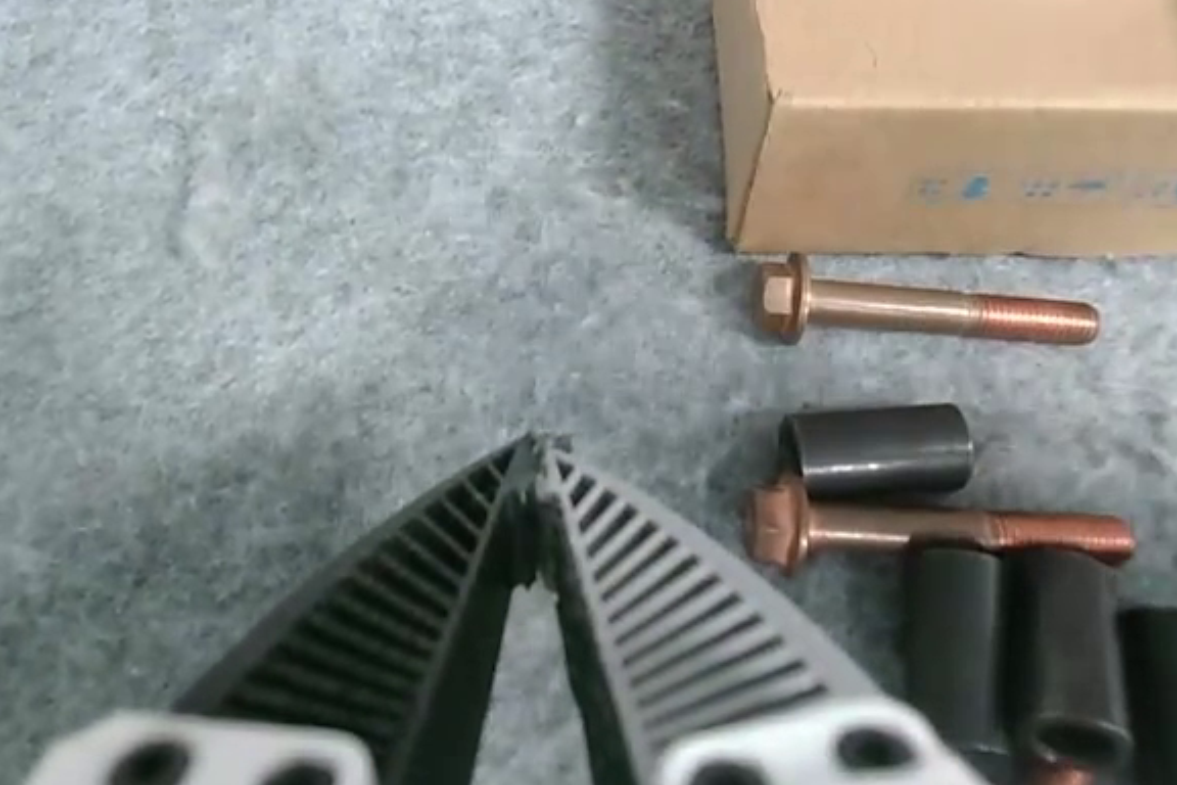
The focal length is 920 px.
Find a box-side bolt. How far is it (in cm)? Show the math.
Pixel: (924, 307)
Opposite edges: (759, 298), (1079, 300)
Size in pixels = √((1079 − 759)² + (300 − 298)²) = 320 px
Real size ≈ 7.1 cm
Distance from the camera = focal length × real size / size in pixels = 920 × 7.1 / 320 = 20.4 cm
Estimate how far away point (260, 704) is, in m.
0.08
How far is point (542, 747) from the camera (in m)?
0.17
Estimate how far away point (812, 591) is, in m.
0.18
